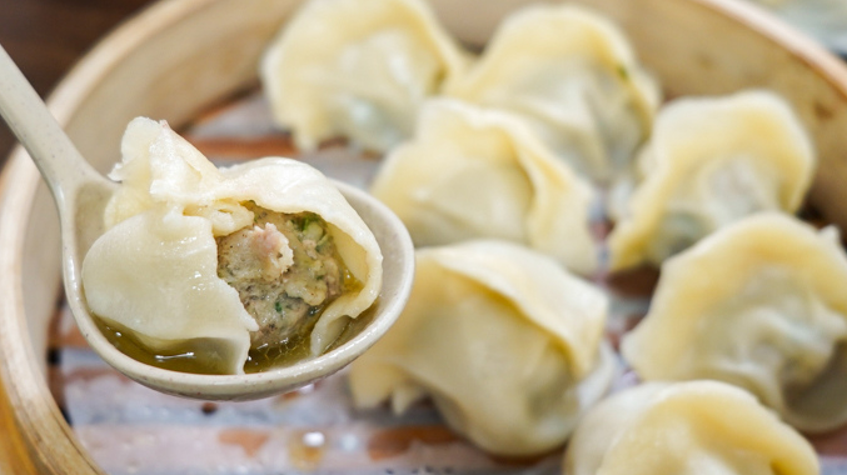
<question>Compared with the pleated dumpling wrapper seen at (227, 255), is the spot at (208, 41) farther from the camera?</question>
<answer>yes</answer>
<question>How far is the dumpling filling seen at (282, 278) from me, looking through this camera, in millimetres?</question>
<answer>Maybe 225 millimetres.</answer>
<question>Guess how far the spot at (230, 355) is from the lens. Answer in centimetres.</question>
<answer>It's about 22.2 centimetres away.</answer>
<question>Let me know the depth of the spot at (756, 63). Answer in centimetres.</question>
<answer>Somewhere near 32.6 centimetres.</answer>
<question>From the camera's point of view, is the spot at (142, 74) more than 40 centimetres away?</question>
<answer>no</answer>
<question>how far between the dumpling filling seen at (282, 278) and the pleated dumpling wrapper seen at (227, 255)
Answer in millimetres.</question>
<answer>roughly 10 millimetres</answer>
